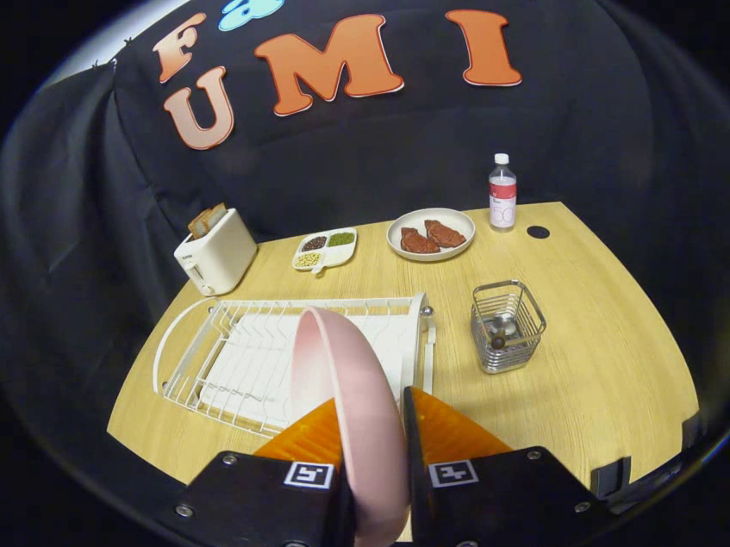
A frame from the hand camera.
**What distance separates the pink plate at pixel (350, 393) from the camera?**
10 cm

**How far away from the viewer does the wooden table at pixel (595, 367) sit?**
26 cm

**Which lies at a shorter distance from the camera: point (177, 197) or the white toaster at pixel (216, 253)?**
the white toaster at pixel (216, 253)

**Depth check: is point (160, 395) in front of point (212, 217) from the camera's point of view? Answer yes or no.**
yes

